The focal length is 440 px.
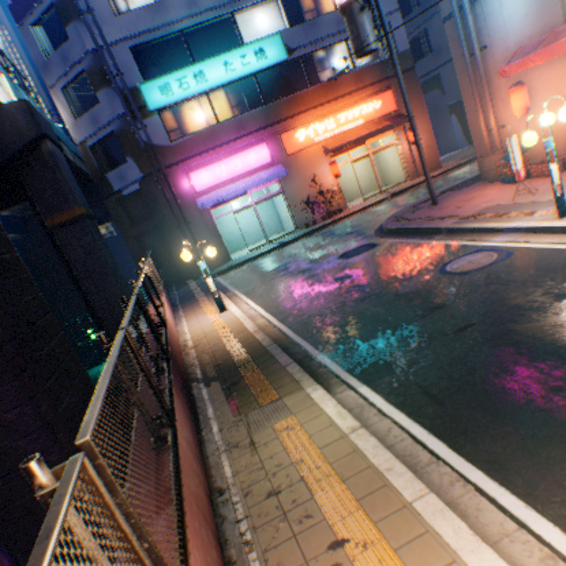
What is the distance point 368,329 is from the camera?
845 centimetres

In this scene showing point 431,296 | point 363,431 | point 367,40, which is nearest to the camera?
point 363,431

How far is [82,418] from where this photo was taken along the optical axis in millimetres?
6884

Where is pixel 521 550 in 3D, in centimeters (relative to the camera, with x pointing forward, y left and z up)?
(321, -182, -204)

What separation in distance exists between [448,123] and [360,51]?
2205 centimetres

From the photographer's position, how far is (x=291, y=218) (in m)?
25.6

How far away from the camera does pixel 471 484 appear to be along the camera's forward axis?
399 cm

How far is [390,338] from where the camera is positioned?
768 centimetres

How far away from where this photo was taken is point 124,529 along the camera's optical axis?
186cm

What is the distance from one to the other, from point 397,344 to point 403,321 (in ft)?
3.12

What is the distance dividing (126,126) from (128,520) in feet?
76.2

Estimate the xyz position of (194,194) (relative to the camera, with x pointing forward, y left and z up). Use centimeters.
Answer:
(2379, 479, 463)

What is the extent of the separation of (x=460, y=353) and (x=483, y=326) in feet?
2.74

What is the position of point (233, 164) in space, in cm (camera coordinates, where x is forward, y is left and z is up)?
(2400, 267, 623)

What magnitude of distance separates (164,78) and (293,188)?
856 centimetres

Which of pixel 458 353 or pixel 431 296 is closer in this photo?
pixel 458 353

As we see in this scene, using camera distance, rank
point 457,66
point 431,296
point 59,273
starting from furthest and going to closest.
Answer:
point 59,273 → point 457,66 → point 431,296

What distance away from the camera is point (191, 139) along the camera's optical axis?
76.2ft

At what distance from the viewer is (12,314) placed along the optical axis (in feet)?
20.5

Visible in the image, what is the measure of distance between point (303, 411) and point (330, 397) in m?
0.43

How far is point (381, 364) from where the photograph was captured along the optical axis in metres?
6.89

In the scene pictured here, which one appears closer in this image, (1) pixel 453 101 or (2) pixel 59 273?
(1) pixel 453 101

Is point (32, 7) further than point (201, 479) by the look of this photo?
Yes
